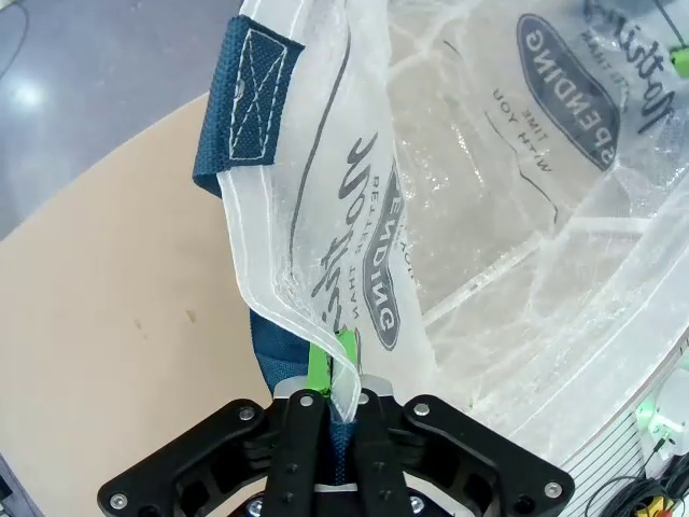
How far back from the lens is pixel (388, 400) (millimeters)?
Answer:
114 mm.
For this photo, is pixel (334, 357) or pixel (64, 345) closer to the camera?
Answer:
Pixel (334, 357).
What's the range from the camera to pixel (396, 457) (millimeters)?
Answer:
84 mm.
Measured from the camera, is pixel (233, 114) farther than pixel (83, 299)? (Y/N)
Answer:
N.
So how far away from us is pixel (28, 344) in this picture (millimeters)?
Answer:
336 mm.
